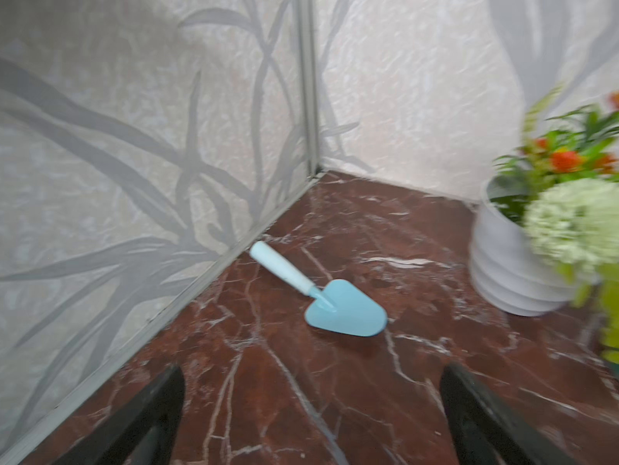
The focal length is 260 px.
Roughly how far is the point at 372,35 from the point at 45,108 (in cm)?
45.3

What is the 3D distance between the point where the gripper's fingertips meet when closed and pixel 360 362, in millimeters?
204

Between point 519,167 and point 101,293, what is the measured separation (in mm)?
480

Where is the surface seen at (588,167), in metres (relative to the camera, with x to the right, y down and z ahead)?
(0.247, -0.054, 0.228)

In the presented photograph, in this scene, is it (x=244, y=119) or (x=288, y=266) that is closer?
(x=288, y=266)

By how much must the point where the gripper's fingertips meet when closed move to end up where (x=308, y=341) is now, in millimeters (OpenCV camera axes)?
(-1, 65, 202)

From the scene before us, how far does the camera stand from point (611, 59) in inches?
12.70

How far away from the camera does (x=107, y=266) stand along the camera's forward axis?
323 mm

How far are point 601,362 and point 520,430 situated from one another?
0.316 m

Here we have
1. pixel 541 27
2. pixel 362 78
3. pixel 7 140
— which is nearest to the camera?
pixel 7 140

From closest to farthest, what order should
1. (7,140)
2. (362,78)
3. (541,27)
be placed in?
(7,140), (541,27), (362,78)

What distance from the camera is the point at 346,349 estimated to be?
0.286 metres

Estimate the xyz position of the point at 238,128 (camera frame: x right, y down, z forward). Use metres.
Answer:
(-0.117, -0.162, 0.435)

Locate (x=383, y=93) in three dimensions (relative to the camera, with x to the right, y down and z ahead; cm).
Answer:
(13.7, -24.1, 48.2)

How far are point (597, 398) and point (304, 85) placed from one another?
58.1 cm

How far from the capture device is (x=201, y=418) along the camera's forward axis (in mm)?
247

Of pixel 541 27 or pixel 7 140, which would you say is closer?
pixel 7 140

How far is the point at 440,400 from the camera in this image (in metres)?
0.244

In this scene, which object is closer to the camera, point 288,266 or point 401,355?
point 401,355

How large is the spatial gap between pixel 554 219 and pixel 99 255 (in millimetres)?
448

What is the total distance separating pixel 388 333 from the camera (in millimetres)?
297

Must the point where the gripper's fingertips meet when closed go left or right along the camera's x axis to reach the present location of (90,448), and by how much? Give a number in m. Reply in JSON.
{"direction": "left", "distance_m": 0.052}

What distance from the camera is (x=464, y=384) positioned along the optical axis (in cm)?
8.1

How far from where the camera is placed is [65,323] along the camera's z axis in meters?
0.302

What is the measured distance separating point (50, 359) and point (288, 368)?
0.271 metres

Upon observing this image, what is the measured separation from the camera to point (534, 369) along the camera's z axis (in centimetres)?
25.7

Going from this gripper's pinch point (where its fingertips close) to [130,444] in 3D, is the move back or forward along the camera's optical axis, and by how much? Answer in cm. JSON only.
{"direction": "back", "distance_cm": 2.4}
